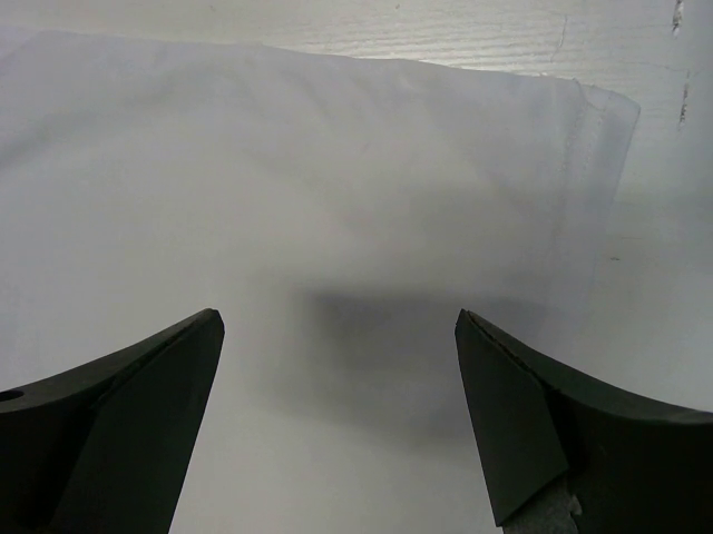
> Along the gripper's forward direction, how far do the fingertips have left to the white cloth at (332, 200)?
That'd be 6.9 centimetres.
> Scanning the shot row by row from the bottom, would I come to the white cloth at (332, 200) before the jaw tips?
No.
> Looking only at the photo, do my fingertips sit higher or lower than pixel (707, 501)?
In the photo, the fingertips appear higher than pixel (707, 501).
